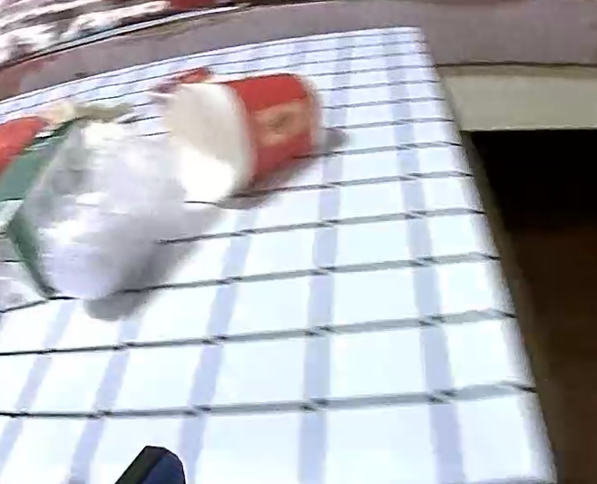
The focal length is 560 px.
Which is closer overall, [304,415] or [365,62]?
[304,415]

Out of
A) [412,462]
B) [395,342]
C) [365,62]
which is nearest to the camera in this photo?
[412,462]

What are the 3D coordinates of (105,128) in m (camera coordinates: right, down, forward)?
(-0.133, -0.077, 0.358)

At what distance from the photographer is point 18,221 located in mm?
267

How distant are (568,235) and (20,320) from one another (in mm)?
911

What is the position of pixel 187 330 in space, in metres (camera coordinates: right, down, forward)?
(-0.050, 0.038, 0.244)

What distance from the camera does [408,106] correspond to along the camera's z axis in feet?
1.292

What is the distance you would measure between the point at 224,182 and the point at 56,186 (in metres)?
0.105

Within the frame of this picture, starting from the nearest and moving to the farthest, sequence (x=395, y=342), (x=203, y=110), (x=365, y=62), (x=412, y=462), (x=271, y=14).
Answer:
(x=412, y=462) → (x=395, y=342) → (x=203, y=110) → (x=365, y=62) → (x=271, y=14)

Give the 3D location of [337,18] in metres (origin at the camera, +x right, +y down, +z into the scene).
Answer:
(0.038, -0.268, 0.631)

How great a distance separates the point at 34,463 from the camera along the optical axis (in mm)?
198

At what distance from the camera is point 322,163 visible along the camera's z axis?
0.344 metres

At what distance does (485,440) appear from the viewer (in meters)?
0.169

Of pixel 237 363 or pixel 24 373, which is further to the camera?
pixel 24 373

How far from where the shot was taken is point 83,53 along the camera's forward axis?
0.672 metres

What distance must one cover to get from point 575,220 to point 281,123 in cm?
82.6

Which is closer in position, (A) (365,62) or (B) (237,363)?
(B) (237,363)

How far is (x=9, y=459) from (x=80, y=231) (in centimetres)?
10.6

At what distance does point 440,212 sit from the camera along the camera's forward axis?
0.917 feet

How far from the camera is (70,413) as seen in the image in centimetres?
21.7

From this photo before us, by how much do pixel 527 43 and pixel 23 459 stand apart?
2.233 ft

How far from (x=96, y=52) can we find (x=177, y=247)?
0.493 meters

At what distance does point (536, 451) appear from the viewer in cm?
16.2
